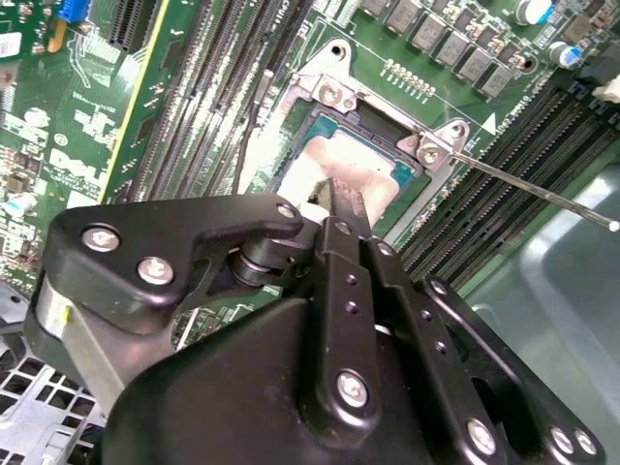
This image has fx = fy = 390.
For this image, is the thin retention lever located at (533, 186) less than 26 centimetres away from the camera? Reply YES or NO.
YES
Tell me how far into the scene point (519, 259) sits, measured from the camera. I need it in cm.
About 17.9 centimetres
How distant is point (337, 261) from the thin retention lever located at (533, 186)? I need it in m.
About 0.062 metres
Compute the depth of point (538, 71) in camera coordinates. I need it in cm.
About 14.0 centimetres
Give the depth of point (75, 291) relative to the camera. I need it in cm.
About 7.0 centimetres
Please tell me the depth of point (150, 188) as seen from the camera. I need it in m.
About 0.167 metres
